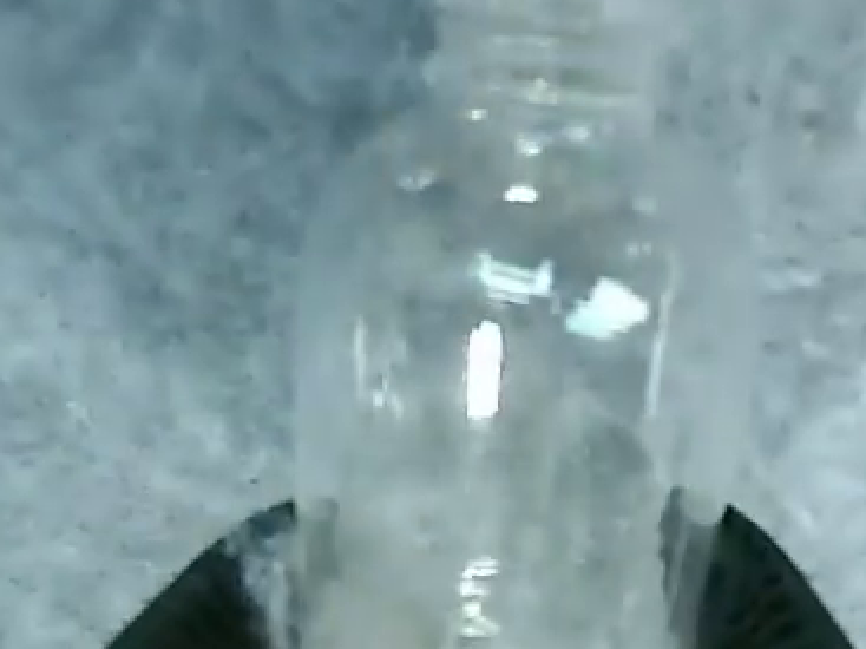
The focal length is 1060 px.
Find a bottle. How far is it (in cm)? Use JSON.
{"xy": [529, 173], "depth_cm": 10.8}
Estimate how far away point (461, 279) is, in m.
0.11
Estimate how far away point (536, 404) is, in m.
0.12
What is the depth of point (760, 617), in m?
0.10
